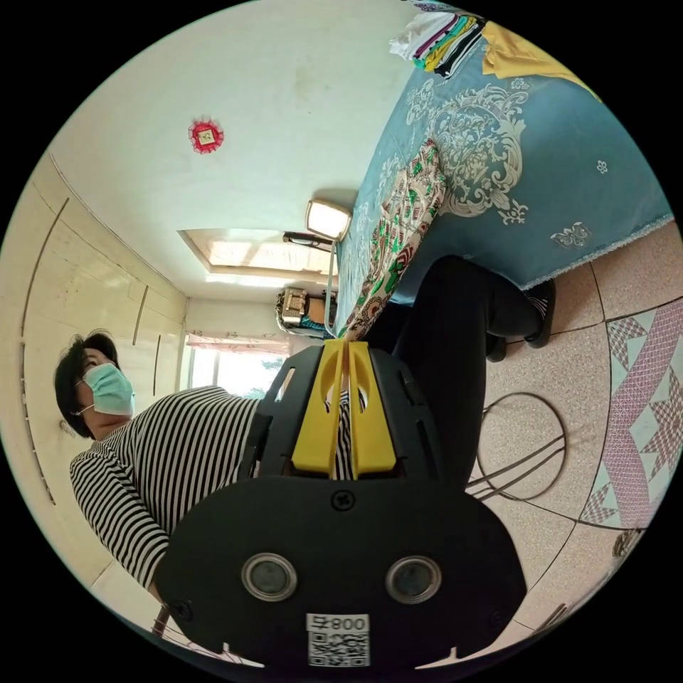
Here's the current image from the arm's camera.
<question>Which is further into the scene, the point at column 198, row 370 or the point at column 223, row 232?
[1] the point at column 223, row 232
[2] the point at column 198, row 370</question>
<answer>[2]</answer>
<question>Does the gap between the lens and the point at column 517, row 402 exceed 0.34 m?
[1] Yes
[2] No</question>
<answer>[1]</answer>
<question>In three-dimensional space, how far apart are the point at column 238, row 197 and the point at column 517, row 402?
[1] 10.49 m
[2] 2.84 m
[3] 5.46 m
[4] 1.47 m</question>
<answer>[2]</answer>
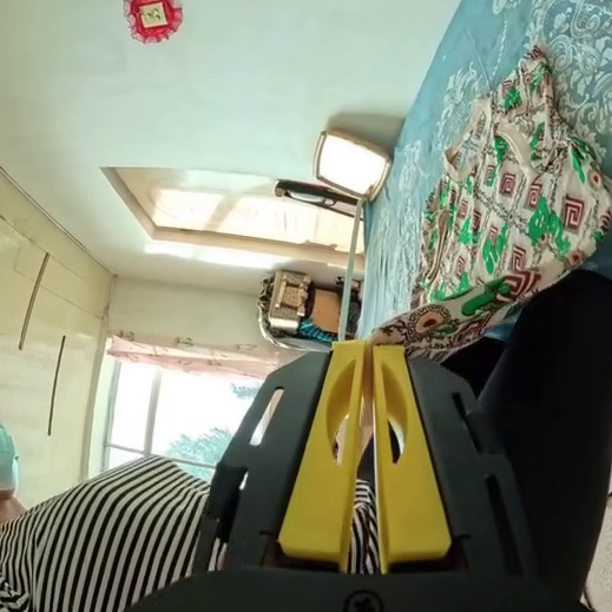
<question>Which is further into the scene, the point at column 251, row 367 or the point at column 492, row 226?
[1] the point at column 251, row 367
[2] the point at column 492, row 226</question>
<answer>[1]</answer>
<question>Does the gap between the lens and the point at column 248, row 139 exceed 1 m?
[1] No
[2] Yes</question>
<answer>[2]</answer>
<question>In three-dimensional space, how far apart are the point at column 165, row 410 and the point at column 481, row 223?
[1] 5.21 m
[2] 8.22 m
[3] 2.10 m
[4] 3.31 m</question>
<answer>[1]</answer>
